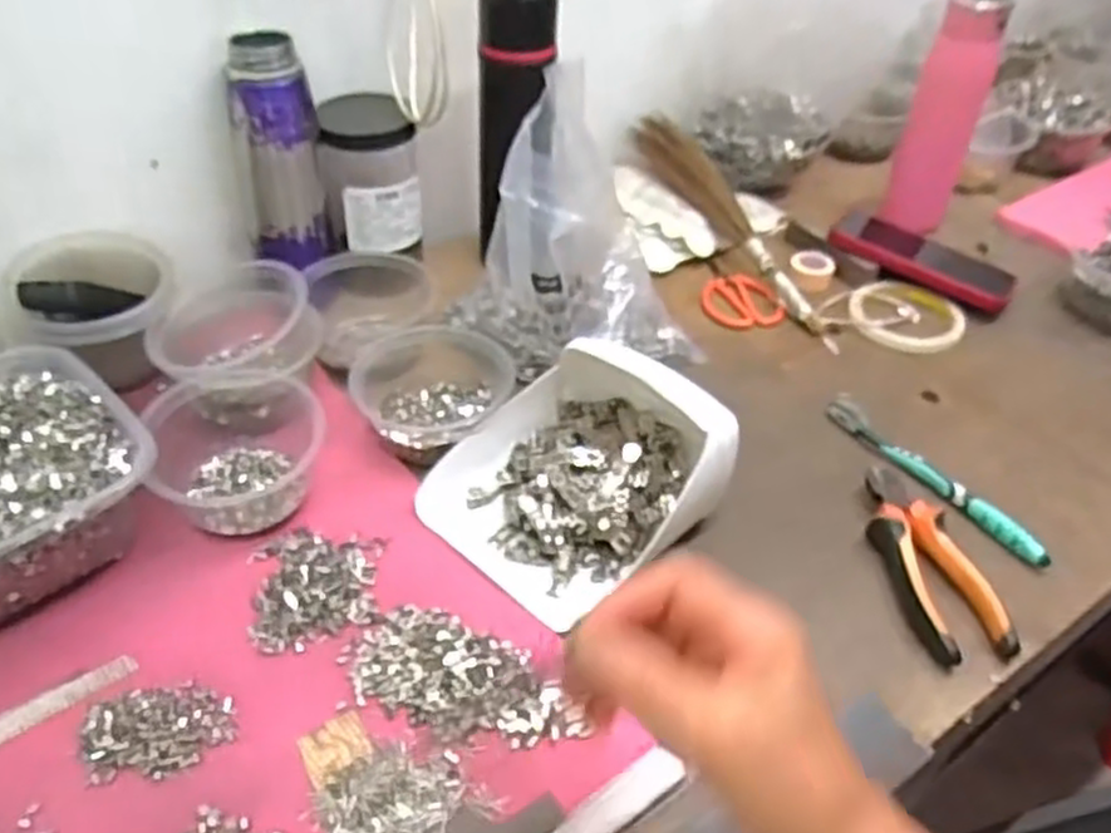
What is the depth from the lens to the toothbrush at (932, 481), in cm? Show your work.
Opposite edges: (831, 402), (1050, 564)
Physical span across the line of sight ≈ 19.6 cm
Span in the image = √((1050 - 831)² + (564 - 402)²) = 272 px
Focal length ≈ 910 px
Depth = focal length · physical span / span in the image = 910 · 19.6 / 272 = 65.6 cm
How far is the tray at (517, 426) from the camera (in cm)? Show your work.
Opposite edges: (479, 571), (691, 381)
Physical span across the line of sight ≈ 18.5 cm
Span in the image = √((691 - 479)² + (571 - 381)²) = 285 px
Depth = focal length · physical span / span in the image = 910 · 18.5 / 285 = 59.1 cm
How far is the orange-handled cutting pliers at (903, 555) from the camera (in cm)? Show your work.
Opposite edges: (875, 463), (1006, 661)
Physical span across the line of sight ≈ 15.3 cm
Span in the image = √((1006 - 875)² + (661 - 463)²) = 237 px
Depth = focal length · physical span / span in the image = 910 · 15.3 / 237 = 58.7 cm
